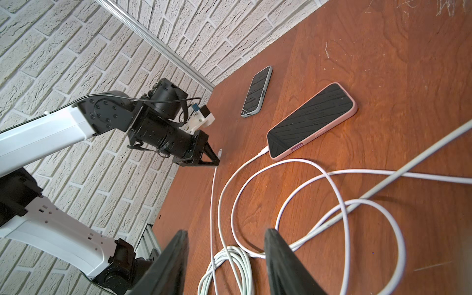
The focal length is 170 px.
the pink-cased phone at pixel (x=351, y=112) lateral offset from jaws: Right 17.6 centimeters.
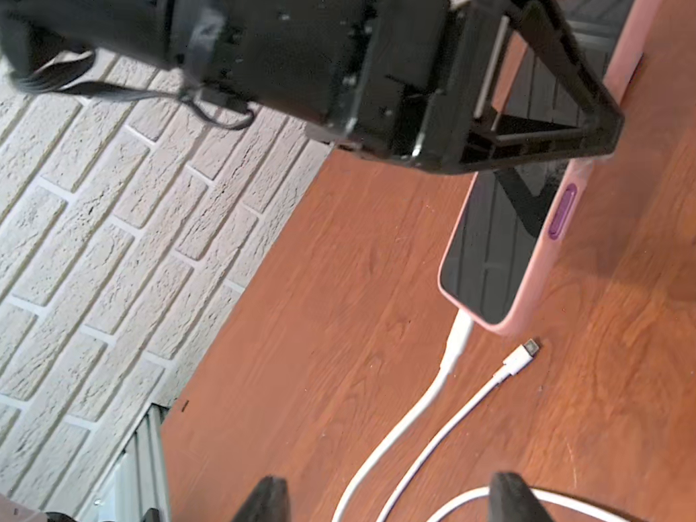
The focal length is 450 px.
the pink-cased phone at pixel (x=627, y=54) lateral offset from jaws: Right 9.1 centimeters.
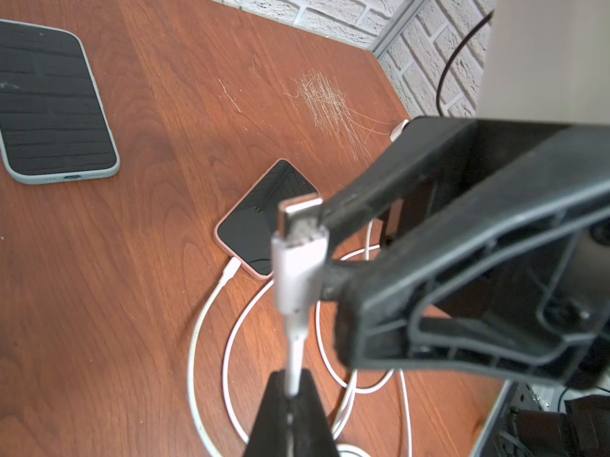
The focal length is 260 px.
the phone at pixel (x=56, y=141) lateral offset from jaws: Left 19.6 centimeters.
